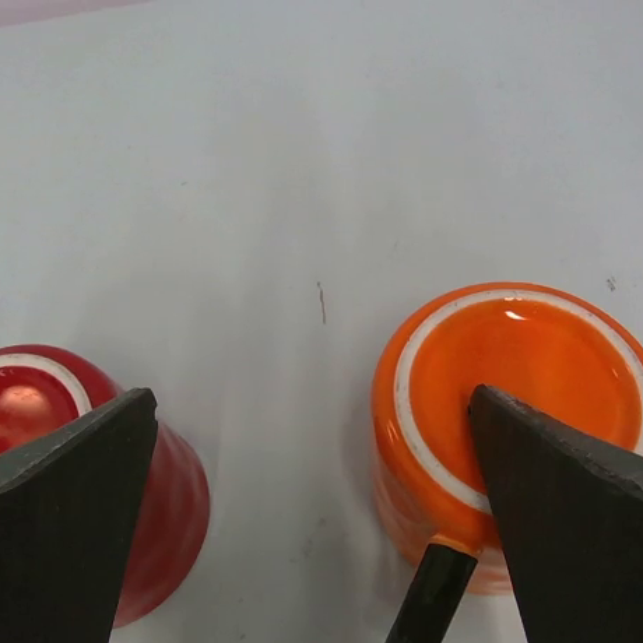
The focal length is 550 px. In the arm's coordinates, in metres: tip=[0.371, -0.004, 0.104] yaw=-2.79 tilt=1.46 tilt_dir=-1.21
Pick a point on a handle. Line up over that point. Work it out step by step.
Handle: pixel (443, 572)
Spot straight below the gripper: (341, 496)
Gap right in the picture ~ 0.032 m
Gap up in the picture ~ -0.041 m
Picture right, in the arm's axes = (cos(yaw), sin(yaw)) = (cos(-2.79), sin(-2.79)) = (-0.939, -0.344)
Picture up, in the arm's axes = (-sin(yaw), cos(yaw)) = (0.344, -0.939)
Move = gap right * picture right + gap up * picture up = 0.032 * (-0.939, -0.344) + (-0.041) * (0.344, -0.939) = (-0.044, 0.027) m
Target = tip + move = (0.371, -0.004) + (-0.044, 0.027) = (0.327, 0.023) m
Distance to move = sqrt((-0.044)**2 + 0.027**2) = 0.052 m
Already lined up (within 0.02 m)? 0.052 >= 0.02, so no
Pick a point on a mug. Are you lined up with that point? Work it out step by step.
Mug: pixel (6, 397)
Spot straight below the gripper: (341, 496)
Gap right in the picture ~ -0.104 m
Gap up in the picture ~ 0.015 m
Picture right, in the arm's axes = (cos(yaw), sin(yaw)) = (cos(-2.79), sin(-2.79)) = (-0.939, -0.344)
Picture up, in the arm's axes = (-sin(yaw), cos(yaw)) = (0.344, -0.939)
Move = gap right * picture right + gap up * picture up = -0.104 * (-0.939, -0.344) + 0.015 * (0.344, -0.939) = (0.103, 0.022) m
Target = tip + move = (0.371, -0.004) + (0.103, 0.022) = (0.474, 0.018) m
Distance to move = sqrt(0.103**2 + 0.022**2) = 0.105 m
Lined up (within 0.02 m)? 0.105 >= 0.02, so no
